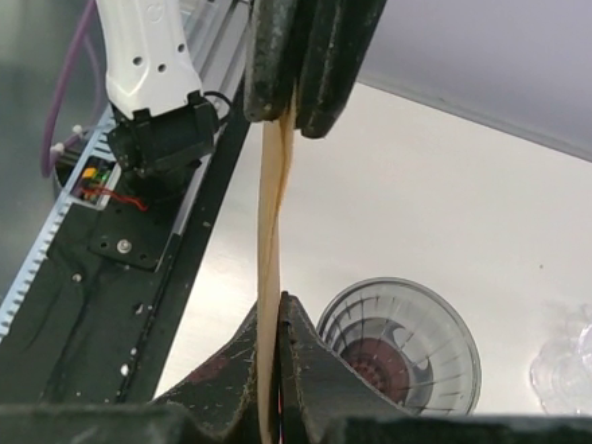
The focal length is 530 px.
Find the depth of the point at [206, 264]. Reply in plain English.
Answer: From the lens, the point at [206, 264] is about 21.3 inches away.
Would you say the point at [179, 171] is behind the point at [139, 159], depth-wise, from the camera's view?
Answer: yes
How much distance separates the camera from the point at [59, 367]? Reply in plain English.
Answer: Relative to the camera, the point at [59, 367] sits at a depth of 18.0 inches.
